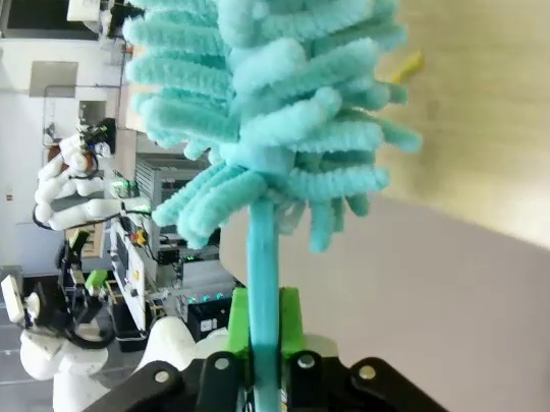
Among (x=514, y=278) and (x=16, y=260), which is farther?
(x=16, y=260)

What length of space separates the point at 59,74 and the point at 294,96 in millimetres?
6522

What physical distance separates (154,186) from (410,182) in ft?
7.230

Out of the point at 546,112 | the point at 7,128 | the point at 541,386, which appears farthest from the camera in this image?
the point at 7,128

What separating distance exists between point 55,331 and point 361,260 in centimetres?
55.8

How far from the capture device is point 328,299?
0.730 metres

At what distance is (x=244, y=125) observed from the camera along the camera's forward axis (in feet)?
0.371

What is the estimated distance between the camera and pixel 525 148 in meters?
0.127

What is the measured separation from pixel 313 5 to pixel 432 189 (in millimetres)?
106

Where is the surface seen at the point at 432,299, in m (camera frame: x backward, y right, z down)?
(-0.529, 0.248, 0.146)

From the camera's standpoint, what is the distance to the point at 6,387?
9.791 feet

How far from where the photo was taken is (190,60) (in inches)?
4.43

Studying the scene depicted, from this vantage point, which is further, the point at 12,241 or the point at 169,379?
the point at 12,241

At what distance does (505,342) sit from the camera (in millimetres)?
422

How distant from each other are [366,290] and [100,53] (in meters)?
6.277

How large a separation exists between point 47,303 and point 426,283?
61.1cm

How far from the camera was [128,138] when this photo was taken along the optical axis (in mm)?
2161

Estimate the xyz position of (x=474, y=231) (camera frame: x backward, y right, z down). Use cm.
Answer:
(-47.0, 28.3, 3.5)

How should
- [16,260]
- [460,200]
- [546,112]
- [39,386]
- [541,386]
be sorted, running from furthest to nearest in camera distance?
[16,260]
[39,386]
[541,386]
[460,200]
[546,112]

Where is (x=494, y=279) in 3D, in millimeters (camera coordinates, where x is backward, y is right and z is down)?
(-444, 307, 100)

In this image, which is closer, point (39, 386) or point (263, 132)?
point (263, 132)

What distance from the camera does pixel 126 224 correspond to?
2652 millimetres

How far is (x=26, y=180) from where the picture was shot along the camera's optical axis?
5.171 m
